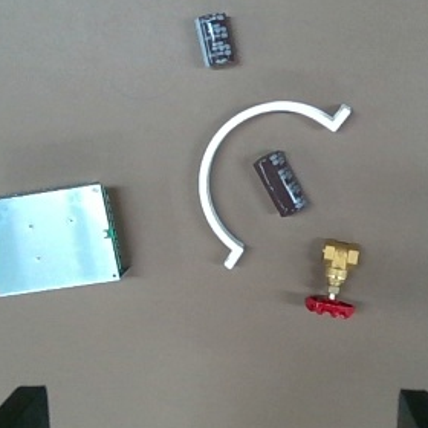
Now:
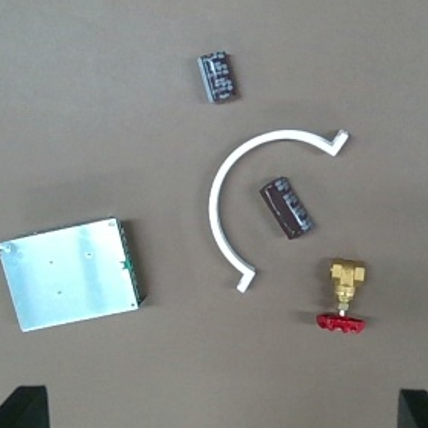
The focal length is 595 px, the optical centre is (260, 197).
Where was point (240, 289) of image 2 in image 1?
[228, 266]
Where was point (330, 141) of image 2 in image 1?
[332, 116]
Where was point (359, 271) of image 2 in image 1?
[353, 254]
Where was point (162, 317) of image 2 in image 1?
[145, 289]
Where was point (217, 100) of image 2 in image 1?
[214, 64]
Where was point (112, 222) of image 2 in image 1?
[96, 188]
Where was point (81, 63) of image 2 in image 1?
[71, 17]
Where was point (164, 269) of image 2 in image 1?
[149, 240]
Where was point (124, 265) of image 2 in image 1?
[107, 234]
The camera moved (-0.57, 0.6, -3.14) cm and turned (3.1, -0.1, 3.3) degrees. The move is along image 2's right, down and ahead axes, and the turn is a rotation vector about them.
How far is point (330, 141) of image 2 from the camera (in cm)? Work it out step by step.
Match in image 1: (332, 116)
Lens distortion: small
Without the rotation = (332, 116) rotated by (-3.1, 0.1, -3.3) degrees = (329, 145)
Disparity in y = 145 - 141 = 4 px, too small to triangulate
Estimated depth: about 62.7 cm
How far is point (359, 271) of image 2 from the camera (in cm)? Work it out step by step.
Match in image 1: (353, 254)
Lens distortion: small
Without the rotation = (353, 254) rotated by (-3.1, 0.1, -3.3) degrees = (359, 281)
Disparity in y = 281 - 271 = 10 px
Pixels from centre = 281 - 197 = 84 px
Depth = (focal length * move down - pixels from centre * move ahead) / disparity = (595 * 0.6 - 84 * (-3.14)) / 10 = (357 - (-263.76)) / 10 = 620.76 / 10 = 62.1 cm
